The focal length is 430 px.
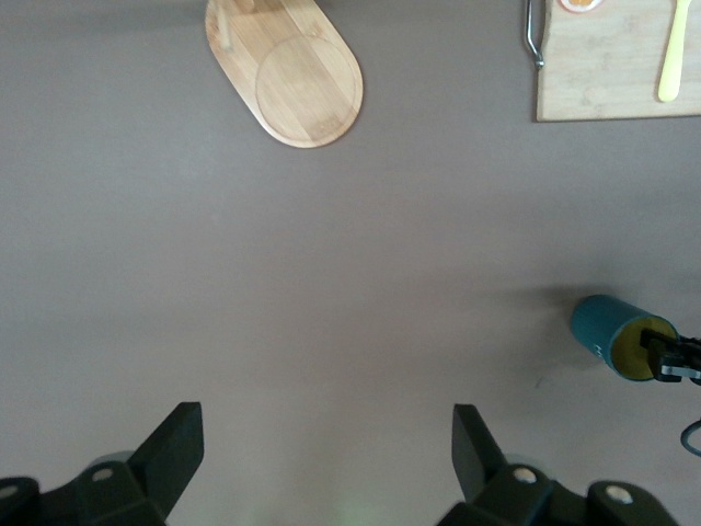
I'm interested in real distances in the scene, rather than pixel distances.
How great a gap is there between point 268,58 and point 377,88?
0.134 metres

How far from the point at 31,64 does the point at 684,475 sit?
1052 mm

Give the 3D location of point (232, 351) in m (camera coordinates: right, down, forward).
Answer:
(-0.170, 0.117, 0.593)

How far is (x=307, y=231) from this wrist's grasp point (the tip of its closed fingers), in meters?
0.409

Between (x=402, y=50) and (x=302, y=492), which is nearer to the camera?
(x=402, y=50)

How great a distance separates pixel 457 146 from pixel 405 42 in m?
0.138

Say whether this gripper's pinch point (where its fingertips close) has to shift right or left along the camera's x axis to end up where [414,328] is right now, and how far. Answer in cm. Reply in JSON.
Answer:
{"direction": "right", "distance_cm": 9.3}

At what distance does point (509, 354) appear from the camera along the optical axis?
23.23 inches

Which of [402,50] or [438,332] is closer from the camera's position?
[402,50]

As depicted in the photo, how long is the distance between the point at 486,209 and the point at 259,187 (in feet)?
0.966

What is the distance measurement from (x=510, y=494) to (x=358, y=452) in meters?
0.573

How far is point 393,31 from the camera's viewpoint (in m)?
0.503

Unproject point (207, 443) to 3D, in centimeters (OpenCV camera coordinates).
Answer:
(-21.7, 26.0, 62.5)

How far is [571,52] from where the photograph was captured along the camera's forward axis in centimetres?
49.1

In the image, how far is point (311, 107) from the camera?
1.690 ft

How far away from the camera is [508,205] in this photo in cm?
54.6

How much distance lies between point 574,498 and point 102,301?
62.2cm

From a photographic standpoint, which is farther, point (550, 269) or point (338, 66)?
point (550, 269)

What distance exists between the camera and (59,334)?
1.937ft

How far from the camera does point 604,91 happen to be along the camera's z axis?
50.0 centimetres

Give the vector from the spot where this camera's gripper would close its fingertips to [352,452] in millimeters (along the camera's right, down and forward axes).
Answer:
(7, 210, 461)

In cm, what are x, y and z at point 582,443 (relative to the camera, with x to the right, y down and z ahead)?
(33.6, 25.8, 61.9)

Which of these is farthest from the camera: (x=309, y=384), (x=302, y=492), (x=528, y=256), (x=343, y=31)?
(x=302, y=492)

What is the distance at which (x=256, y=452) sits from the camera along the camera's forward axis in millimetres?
627

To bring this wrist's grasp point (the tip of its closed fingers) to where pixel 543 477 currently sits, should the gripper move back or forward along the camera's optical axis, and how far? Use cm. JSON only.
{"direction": "back", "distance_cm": 6.1}

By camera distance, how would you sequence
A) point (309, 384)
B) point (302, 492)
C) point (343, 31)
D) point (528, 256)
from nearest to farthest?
point (343, 31) < point (528, 256) < point (309, 384) < point (302, 492)

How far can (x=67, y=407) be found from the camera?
2.016 ft
